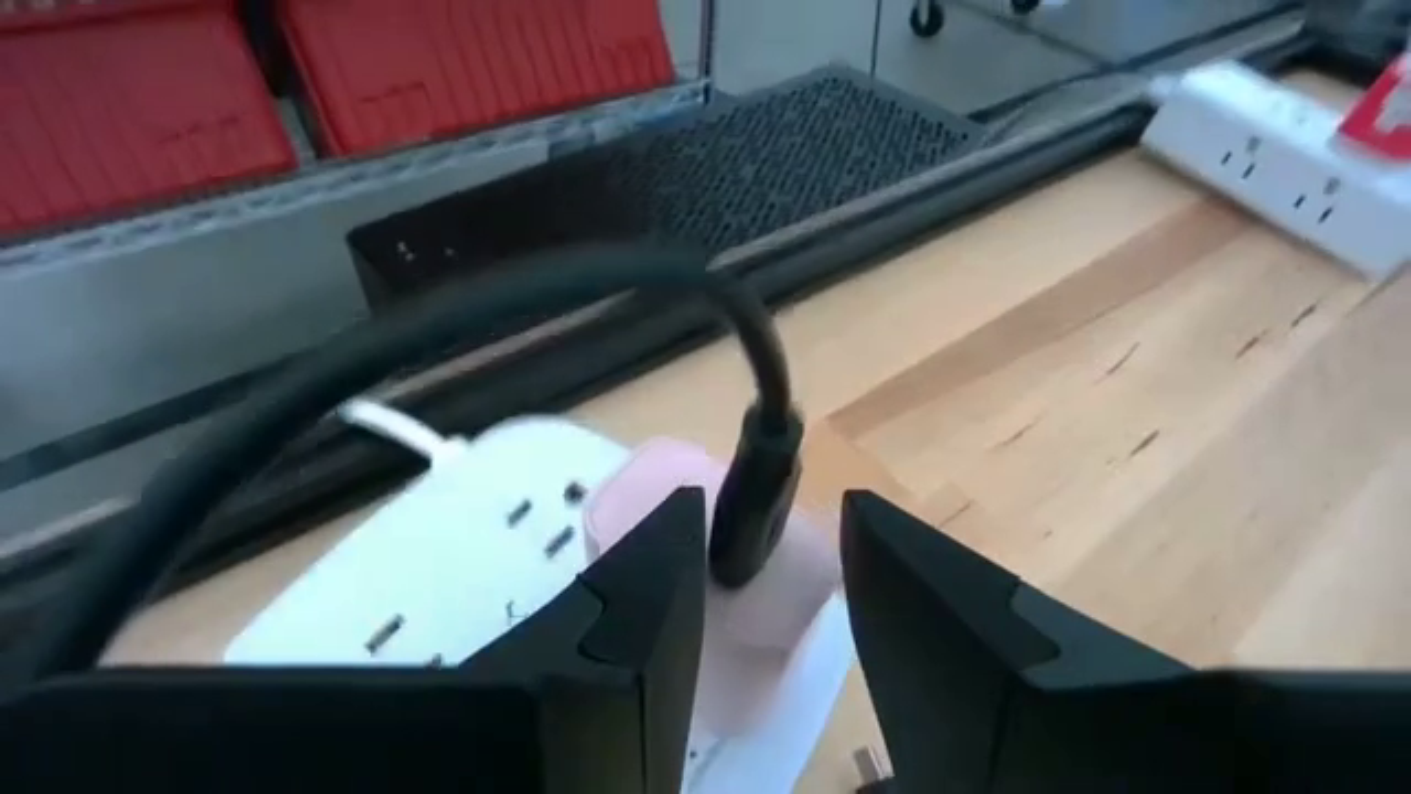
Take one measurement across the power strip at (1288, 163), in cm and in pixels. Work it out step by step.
True size ≈ 5.9 cm
Endpoints: (1259, 216), (1322, 105)
Size in pixels = sqrt((1322 - 1259)^2 + (216 - 105)^2) = 128 px
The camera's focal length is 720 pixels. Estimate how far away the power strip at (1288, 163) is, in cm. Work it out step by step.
Depth = focal length * true size / size in pixels = 720 * 5.9 / 128 = 33.2 cm
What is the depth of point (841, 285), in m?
0.305
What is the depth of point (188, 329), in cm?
129.1
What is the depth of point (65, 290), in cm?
133.6
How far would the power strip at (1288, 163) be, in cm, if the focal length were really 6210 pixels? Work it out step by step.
Depth = focal length * true size / size in pixels = 6210 * 5.9 / 128 = 286.2 cm
